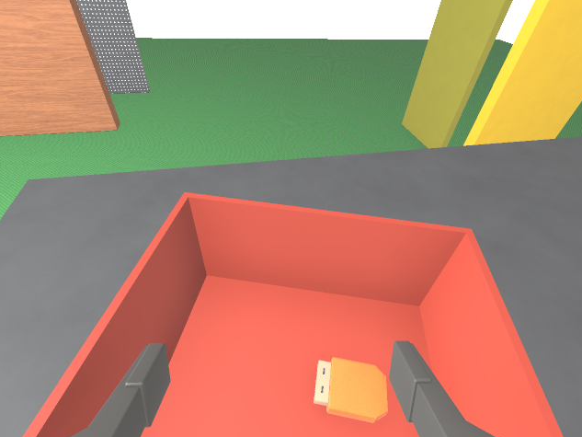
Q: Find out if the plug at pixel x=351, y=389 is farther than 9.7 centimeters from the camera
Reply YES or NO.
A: YES
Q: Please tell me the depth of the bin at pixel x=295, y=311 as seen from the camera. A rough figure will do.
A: 20 centimeters
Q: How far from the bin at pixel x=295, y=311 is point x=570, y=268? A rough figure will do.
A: 23 centimeters
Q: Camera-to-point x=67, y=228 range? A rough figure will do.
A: 25 centimeters
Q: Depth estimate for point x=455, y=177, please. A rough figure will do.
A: 33 centimeters
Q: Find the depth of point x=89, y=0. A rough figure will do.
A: 199 centimeters
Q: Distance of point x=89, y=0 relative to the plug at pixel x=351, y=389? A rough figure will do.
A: 277 centimeters
